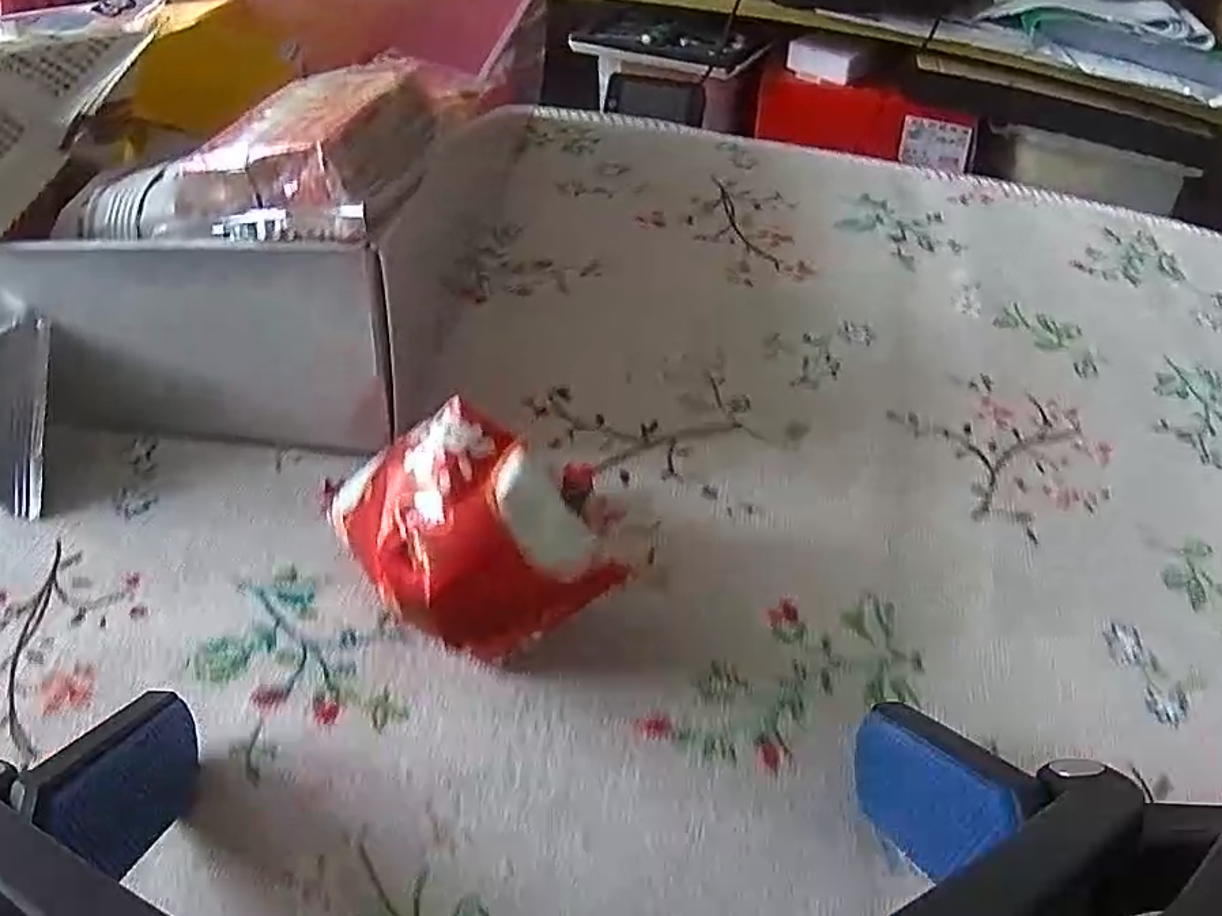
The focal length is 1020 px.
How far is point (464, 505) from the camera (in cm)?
14.1
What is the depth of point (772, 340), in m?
0.236
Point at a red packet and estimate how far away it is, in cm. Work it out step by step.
Pixel: (461, 527)
Endpoints: (409, 431), (548, 628)
Size in pixels = √((548 − 409)² + (628 − 431)²) = 241 px
True size ≈ 3.5 cm
Distance from the camera = focal length × true size / size in pixels = 1020 × 3.5 / 241 = 14.8 cm
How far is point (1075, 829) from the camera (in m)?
0.075
